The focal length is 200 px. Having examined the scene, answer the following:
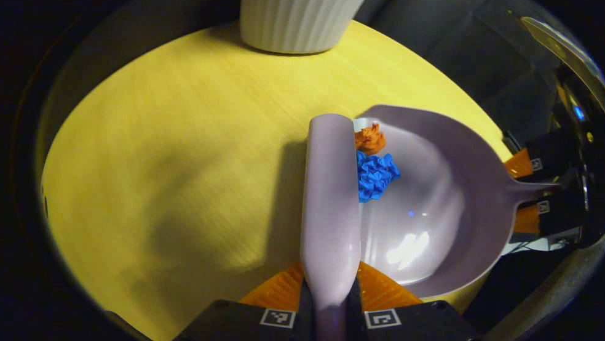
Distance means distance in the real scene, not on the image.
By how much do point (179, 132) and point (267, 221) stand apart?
0.134m

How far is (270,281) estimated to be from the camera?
0.342 ft

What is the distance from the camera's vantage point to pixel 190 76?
19.9 cm

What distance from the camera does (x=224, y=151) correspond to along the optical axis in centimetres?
16.9

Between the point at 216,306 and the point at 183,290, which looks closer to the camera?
the point at 216,306

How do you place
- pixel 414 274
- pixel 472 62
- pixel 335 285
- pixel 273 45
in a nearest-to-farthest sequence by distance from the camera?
pixel 335 285, pixel 414 274, pixel 273 45, pixel 472 62

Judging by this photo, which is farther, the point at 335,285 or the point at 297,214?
the point at 297,214

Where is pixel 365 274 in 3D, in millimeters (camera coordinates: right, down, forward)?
(38, 76, 105)

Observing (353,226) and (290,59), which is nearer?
(353,226)

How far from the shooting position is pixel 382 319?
57 mm

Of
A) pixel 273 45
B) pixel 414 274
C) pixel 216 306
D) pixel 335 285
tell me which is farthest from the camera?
pixel 273 45

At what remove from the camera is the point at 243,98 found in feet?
0.637

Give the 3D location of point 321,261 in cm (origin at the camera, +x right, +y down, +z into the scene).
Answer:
(0.9, 5.8, 9.9)

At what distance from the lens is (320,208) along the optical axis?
0.371 feet

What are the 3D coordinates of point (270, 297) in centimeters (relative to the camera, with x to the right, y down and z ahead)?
(-2.0, 7.9, 8.7)

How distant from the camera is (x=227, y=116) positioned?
0.183 metres

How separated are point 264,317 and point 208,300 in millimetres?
100

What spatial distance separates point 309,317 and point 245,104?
0.688 ft

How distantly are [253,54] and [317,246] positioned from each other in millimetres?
279

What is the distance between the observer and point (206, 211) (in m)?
0.149

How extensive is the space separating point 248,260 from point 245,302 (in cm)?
6.0

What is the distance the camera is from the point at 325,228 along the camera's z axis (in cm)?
10.8

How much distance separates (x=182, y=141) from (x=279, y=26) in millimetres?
183
